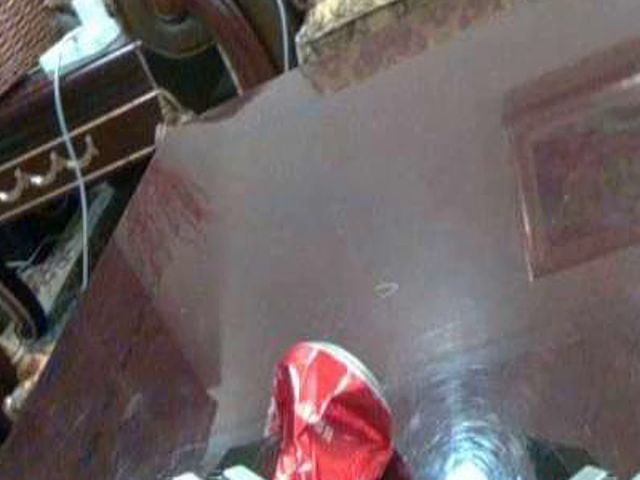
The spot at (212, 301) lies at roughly 15.6 in from the camera.
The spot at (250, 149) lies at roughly 21.8 in from the camera.
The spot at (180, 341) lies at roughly 14.9 in from the camera.
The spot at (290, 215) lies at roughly 16.9 in from the camera.
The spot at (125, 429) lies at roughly 13.5 in from the camera.
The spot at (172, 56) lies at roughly 44.8 in from the camera.
